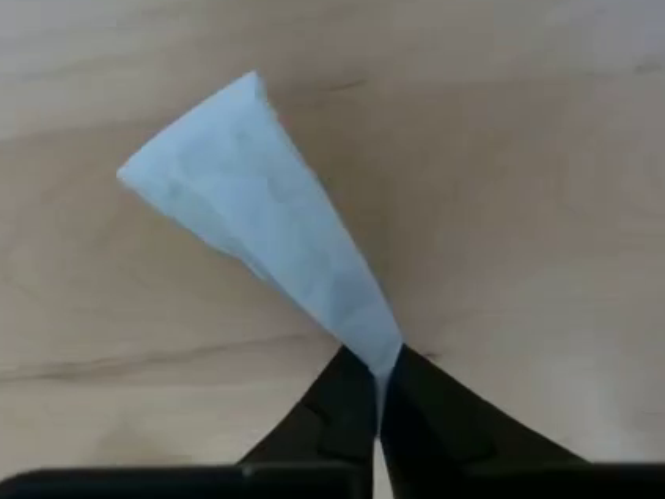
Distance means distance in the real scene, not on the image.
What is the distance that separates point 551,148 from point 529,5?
25 millimetres

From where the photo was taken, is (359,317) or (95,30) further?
(359,317)

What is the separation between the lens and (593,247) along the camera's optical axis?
103 millimetres

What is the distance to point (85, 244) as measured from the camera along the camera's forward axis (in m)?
0.090

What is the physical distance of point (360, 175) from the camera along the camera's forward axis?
8.9 centimetres

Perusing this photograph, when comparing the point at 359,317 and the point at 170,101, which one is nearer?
the point at 170,101

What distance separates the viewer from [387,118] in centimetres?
8.5

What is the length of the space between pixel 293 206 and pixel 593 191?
0.056 m

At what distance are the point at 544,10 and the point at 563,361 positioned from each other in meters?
0.077

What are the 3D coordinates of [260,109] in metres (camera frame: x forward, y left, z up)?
(0.081, 0.012, 0.022)

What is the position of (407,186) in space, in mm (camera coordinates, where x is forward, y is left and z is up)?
(91, -13, 11)

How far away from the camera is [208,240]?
0.092m

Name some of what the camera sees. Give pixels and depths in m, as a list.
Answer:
- white packet (263,221): 0.091 m
- bare table (601,166): 0.094 m

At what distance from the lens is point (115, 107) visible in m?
0.078

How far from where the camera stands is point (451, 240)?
0.098 metres

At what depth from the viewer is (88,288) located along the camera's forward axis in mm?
95

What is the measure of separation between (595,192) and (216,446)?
0.328 ft

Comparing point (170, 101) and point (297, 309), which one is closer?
point (170, 101)
